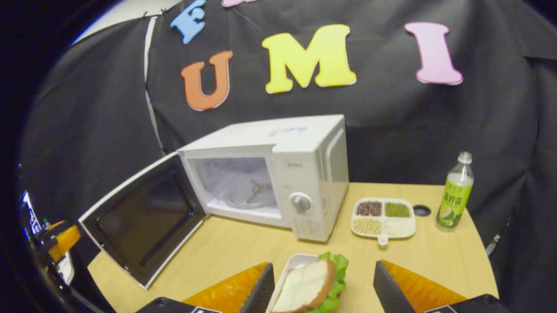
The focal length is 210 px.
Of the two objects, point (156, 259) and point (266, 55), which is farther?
point (266, 55)

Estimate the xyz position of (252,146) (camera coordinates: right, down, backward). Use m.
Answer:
(-0.053, -0.025, -0.412)

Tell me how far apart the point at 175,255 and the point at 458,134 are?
0.998 meters

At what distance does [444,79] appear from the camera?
472 mm

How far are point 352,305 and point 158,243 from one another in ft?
1.585

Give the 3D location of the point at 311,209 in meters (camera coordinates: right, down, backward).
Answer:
(0.063, 0.116, -0.378)

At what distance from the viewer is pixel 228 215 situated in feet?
1.835

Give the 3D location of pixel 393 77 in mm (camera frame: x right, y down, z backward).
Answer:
(368, -324, -574)

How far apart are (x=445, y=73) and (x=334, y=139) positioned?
19.90 inches

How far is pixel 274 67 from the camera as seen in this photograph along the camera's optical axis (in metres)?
0.752

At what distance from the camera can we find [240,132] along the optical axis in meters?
0.586

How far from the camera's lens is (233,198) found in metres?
0.589

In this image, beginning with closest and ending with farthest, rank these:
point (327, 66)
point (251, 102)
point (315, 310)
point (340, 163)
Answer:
point (315, 310), point (340, 163), point (327, 66), point (251, 102)

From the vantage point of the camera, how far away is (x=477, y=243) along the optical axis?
0.244 metres

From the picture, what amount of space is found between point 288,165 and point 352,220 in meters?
0.242

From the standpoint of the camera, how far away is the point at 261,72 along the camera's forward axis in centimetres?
76.5

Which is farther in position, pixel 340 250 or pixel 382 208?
pixel 382 208

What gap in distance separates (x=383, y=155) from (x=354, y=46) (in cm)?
47.7

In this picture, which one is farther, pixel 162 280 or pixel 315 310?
pixel 162 280

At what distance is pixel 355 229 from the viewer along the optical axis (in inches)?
16.56

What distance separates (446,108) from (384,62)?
28.0 centimetres

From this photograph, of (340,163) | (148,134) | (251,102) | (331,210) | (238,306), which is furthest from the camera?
(148,134)

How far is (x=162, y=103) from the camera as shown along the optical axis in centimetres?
106.9
